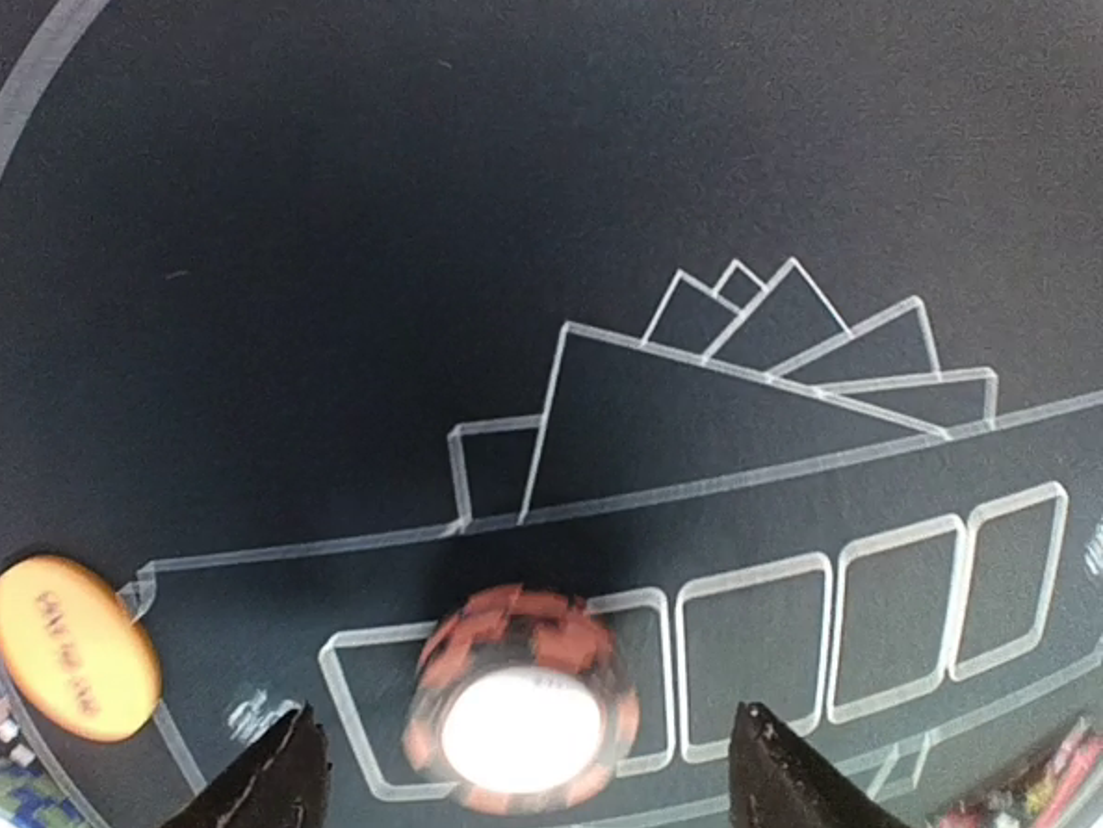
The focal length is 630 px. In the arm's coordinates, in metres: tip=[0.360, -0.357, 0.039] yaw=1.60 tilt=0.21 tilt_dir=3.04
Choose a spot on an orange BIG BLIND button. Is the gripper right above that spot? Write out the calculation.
Orange BIG BLIND button: pixel (82, 661)
Spot straight below the gripper: (526, 731)
Error right in the picture ≈ -0.103 m
Error up in the picture ≈ -0.006 m (measured parallel to the ground, though from here the point appears above the landing spot)
Picture right, in the arm's axes = (cos(yaw), sin(yaw)) = (cos(1.60), sin(1.60)) = (-0.029, 1.000)
Picture up, in the arm's axes = (-sin(yaw), cos(yaw)) = (-1.000, -0.029)
Move = error right × picture right + error up × picture up = -0.103 × (-0.029, 1.000) + (-0.006) × (-1.000, -0.029) = (0.009, -0.103) m
Goal = tip + move = (0.360, -0.357) + (0.009, -0.103) = (0.369, -0.460) m
Length of the move = √(0.009² + (-0.103)²) = 0.103 m
Lined up (within 0.02 m)? 0.103 ≥ 0.02, so no
